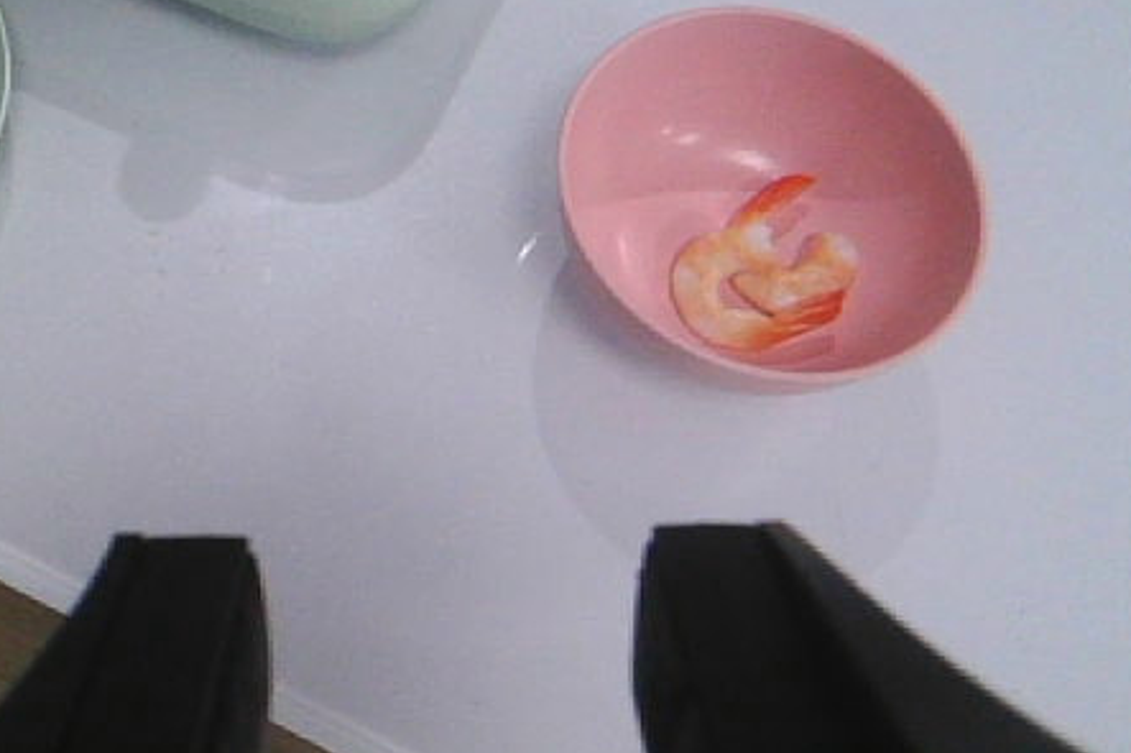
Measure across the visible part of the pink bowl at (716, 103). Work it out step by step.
True size ~ 13.1 cm
Edge pixels: (600, 59), (937, 328)
Apparent size = sqrt((937 - 600)**2 + (328 - 59)**2) = 431 px
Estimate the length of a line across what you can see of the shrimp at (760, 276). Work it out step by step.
True size ~ 6.0 cm
Edge pixels: (685, 323), (830, 233)
Apparent size = sqrt((830 - 685)**2 + (323 - 233)**2) = 171 px
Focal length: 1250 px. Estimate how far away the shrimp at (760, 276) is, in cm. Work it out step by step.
Depth = focal length * true size / apparent size = 1250 * 6.0 / 171 = 43.9 cm
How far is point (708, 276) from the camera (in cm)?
42.0
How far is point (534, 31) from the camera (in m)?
0.479
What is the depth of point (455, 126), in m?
0.457
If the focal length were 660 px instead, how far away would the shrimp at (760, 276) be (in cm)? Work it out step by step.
Depth = focal length * true size / apparent size = 660 * 6.0 / 171 = 23.2 cm
